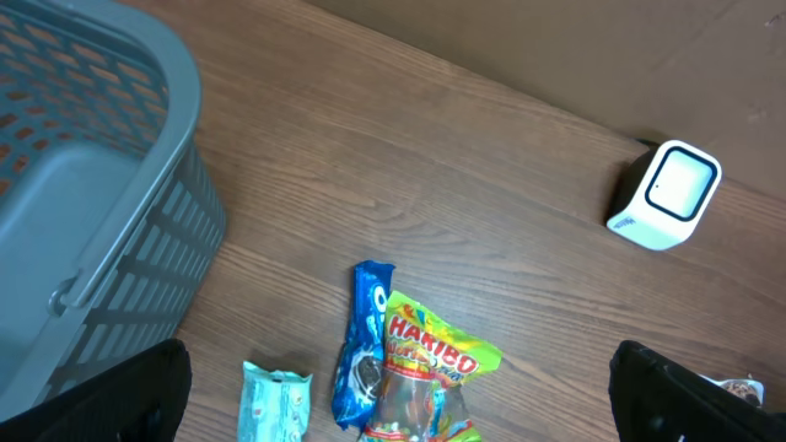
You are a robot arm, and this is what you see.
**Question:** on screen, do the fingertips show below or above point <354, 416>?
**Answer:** The fingertips appear above point <354, 416> in the picture.

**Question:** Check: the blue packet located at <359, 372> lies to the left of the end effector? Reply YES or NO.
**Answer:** YES

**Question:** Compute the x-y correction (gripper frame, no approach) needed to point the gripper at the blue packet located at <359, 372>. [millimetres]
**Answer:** Aligning the claw with the blue packet located at <359, 372> in gripper coordinates takes 40 mm left and 272 mm down.

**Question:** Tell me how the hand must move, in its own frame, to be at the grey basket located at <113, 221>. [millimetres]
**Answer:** Go 156 mm left, 24 mm down and 126 mm forward.

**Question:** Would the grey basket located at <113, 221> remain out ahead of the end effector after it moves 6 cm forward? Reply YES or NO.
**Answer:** YES

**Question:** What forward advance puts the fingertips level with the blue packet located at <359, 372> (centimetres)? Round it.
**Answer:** 25 cm in the pointing direction.

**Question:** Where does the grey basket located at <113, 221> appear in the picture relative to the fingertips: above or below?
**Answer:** The grey basket located at <113, 221> appears above the fingertips in the picture.

